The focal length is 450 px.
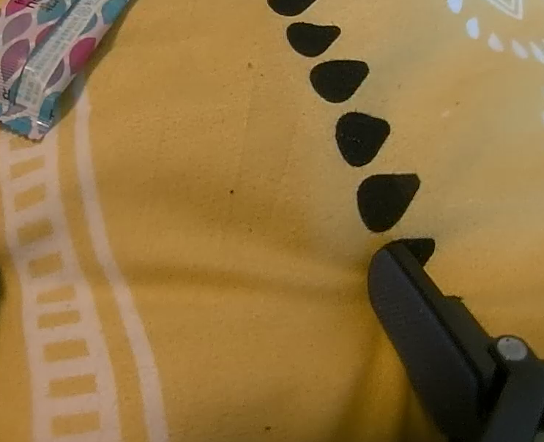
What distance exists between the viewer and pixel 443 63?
0.435 ft

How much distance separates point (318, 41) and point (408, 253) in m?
0.070

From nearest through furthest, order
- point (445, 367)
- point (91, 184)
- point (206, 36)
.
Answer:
point (445, 367) → point (91, 184) → point (206, 36)

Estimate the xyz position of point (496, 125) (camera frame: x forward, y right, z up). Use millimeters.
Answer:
(126, 71, 25)

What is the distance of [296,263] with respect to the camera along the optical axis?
107 millimetres

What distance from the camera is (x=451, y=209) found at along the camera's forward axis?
0.116m

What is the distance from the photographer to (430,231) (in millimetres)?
114

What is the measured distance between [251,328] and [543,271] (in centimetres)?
8.1

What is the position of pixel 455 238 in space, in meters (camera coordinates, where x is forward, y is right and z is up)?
(0.113, 0.049, -0.006)

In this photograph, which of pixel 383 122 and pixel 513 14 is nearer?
pixel 383 122

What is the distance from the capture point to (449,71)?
0.132m

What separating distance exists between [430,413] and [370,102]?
8.4 centimetres

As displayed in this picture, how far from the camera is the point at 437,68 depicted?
0.131 metres

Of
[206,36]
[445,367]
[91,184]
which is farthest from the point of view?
[206,36]

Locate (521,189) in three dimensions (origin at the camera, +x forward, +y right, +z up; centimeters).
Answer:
(11.9, 7.5, 0.5)

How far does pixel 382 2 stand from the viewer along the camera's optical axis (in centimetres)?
14.2

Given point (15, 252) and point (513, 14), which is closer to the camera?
point (15, 252)

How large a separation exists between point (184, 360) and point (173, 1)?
0.374 feet

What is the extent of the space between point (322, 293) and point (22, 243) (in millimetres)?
71

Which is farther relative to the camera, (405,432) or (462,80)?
(462,80)

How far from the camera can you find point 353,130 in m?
0.120

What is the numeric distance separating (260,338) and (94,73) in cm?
8.6

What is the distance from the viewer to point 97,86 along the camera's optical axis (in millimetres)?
115
